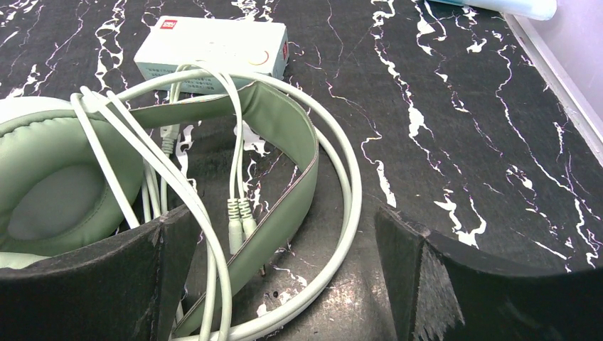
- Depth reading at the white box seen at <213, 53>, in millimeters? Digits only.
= 235
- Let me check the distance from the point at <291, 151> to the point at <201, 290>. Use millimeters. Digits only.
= 107
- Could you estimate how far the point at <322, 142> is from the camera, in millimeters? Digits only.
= 223
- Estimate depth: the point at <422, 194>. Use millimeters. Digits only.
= 206
